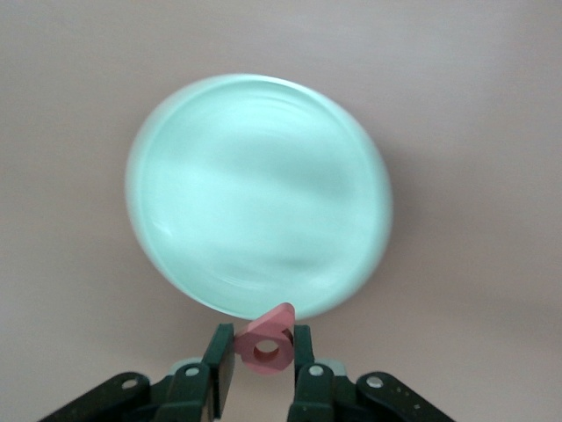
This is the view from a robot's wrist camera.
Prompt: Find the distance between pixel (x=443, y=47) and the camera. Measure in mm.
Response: 233

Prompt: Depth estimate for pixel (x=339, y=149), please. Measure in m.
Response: 0.255

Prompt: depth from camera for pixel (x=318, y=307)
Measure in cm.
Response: 28.7

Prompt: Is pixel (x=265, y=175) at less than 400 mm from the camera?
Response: Yes

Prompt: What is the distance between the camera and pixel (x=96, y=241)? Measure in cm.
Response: 32.2

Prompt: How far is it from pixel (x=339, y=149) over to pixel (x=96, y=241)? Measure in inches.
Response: 9.5

